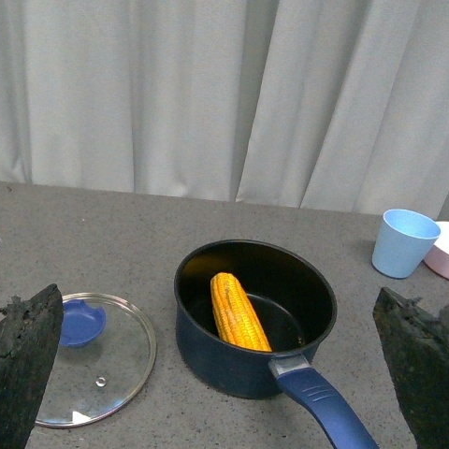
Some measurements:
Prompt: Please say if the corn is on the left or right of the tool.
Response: right

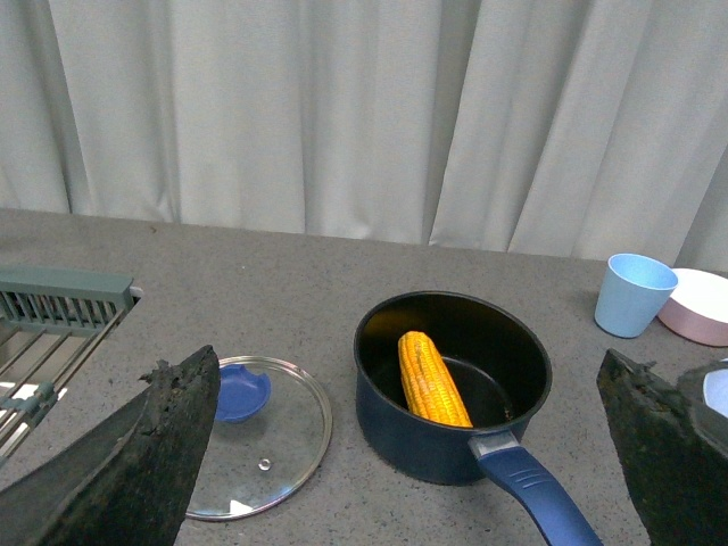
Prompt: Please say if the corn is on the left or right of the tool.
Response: right

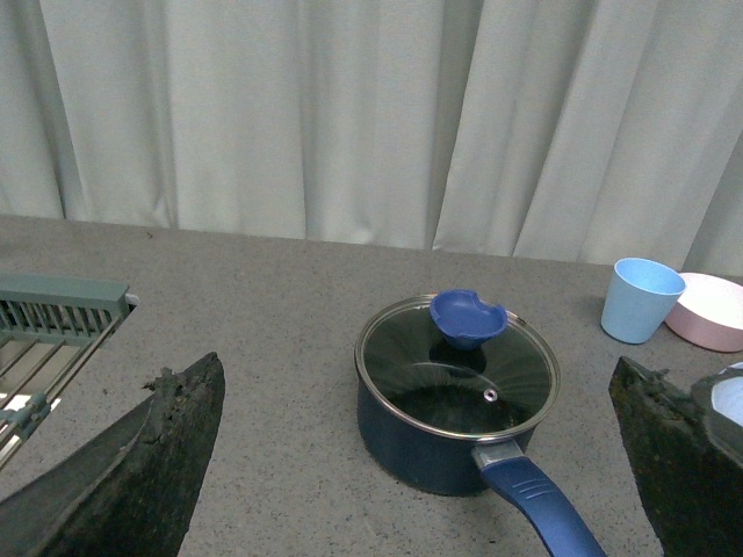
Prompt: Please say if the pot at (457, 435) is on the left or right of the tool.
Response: right

